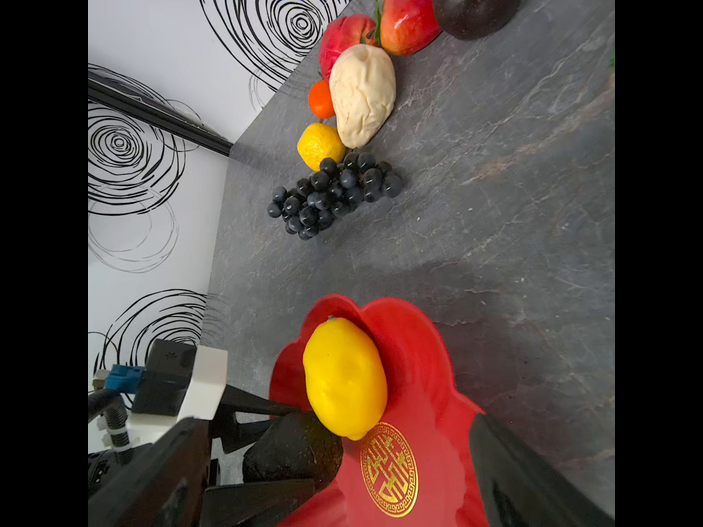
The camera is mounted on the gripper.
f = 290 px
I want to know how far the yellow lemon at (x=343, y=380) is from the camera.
21 cm
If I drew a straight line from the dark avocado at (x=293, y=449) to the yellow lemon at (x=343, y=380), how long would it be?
7 cm
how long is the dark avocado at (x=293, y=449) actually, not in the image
7 cm
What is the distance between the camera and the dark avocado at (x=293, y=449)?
22 cm
